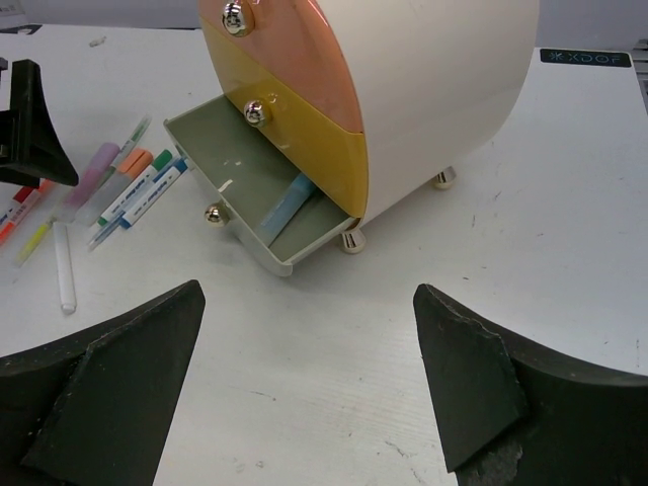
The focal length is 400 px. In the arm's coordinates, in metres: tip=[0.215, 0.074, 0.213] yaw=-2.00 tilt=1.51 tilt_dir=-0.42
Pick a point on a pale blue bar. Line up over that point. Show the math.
Pale blue bar: at (287, 203)
Spot straight below the gripper: (344, 416)
Error right in the picture ≈ -0.049 m
Error up in the picture ≈ 0.189 m
Picture right, in the arm's axes = (cos(yaw), sin(yaw)) = (cos(-2.00), sin(-2.00)) = (-0.416, -0.909)
Picture up, in the arm's axes = (-sin(yaw), cos(yaw)) = (0.909, -0.416)
Move = error right * picture right + error up * picture up = -0.049 * (-0.416, -0.909) + 0.189 * (0.909, -0.416) = (0.192, -0.034) m
Target = tip + move = (0.215, 0.074) + (0.192, -0.034) = (0.407, 0.040) m
Distance to move = sqrt(0.192^2 + (-0.034)^2) = 0.195 m
Lined up before moving (within 0.02 m)? 0.195 >= 0.02, so no
